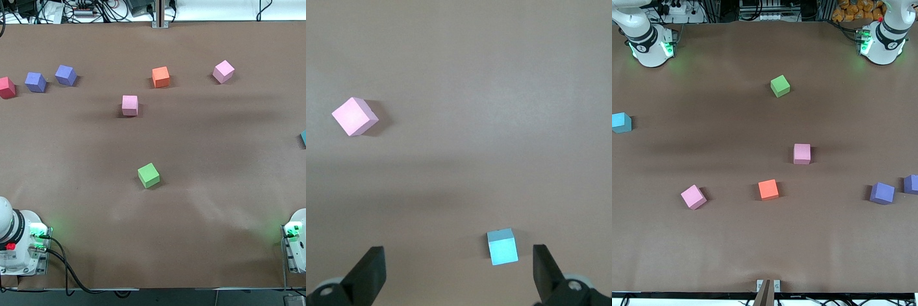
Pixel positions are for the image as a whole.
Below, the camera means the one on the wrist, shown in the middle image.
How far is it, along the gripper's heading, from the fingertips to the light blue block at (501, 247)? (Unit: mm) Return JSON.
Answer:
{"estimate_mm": 395}
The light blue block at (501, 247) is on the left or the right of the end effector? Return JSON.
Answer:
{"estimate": "right"}
